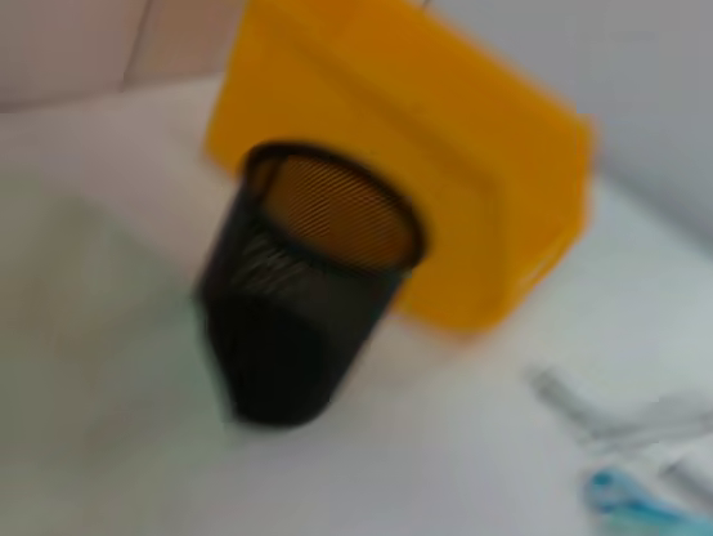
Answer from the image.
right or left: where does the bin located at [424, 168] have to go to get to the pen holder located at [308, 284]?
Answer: left
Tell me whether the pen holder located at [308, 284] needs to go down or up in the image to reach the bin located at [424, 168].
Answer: up
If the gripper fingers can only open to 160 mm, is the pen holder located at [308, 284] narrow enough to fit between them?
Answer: Yes.
